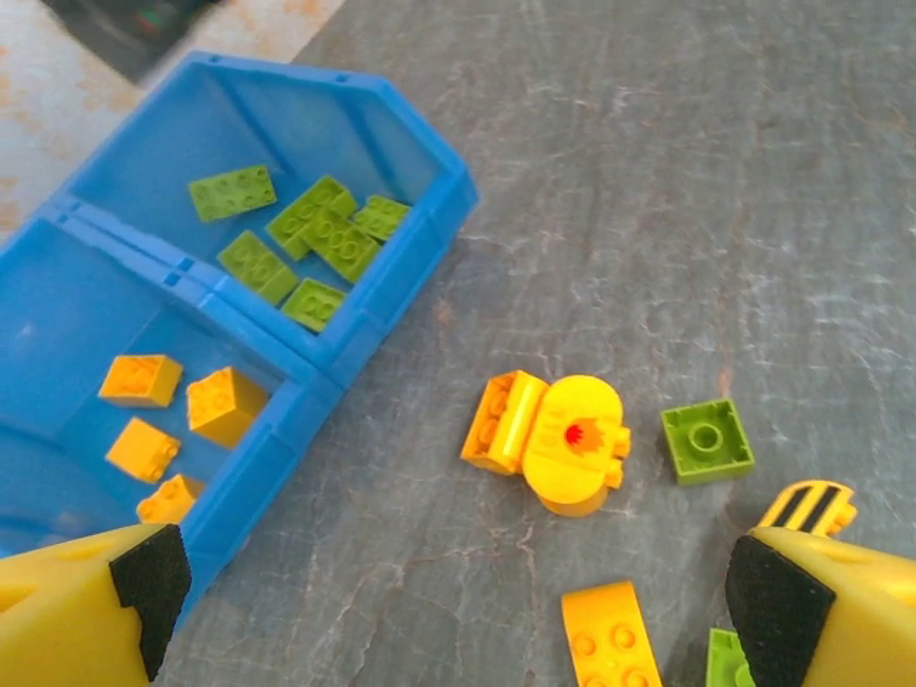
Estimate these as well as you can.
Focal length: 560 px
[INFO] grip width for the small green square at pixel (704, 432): 0.033 m
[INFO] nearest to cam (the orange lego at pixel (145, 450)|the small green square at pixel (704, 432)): the small green square
